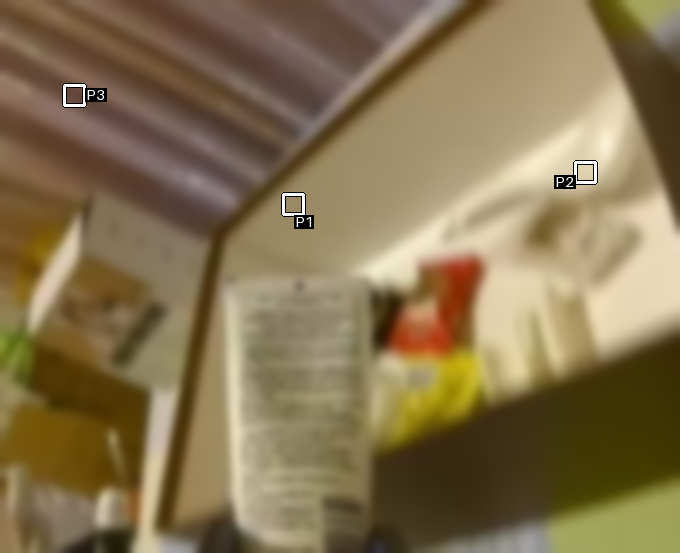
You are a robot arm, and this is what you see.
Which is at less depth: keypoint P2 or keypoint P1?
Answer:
keypoint P2
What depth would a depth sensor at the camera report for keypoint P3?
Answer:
155.6 cm
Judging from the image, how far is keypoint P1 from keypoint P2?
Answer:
20.8 cm
